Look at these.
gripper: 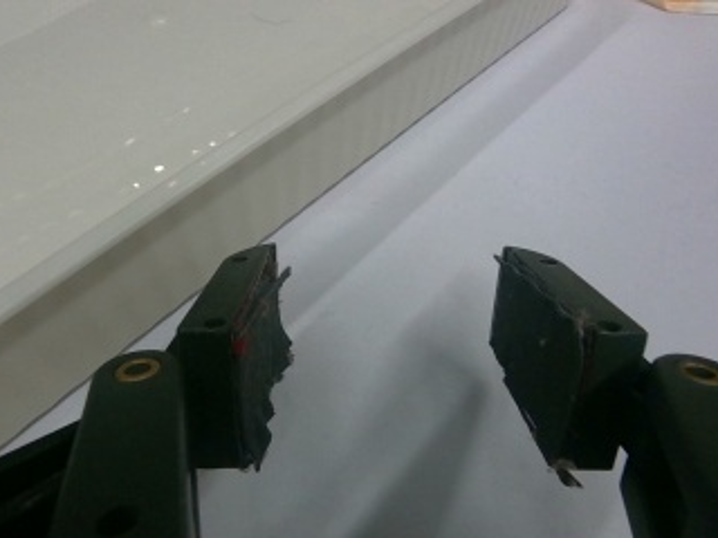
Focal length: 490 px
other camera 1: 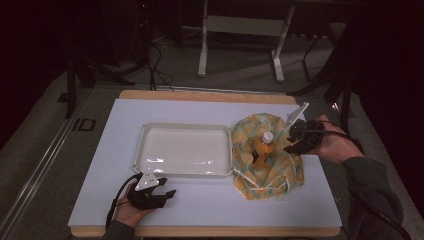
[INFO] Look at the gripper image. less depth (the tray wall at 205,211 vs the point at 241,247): the tray wall at 205,211
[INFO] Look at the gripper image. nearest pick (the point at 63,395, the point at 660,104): the point at 63,395
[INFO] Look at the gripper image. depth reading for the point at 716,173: 6.2in
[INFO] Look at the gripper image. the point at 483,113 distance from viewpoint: 6.5in
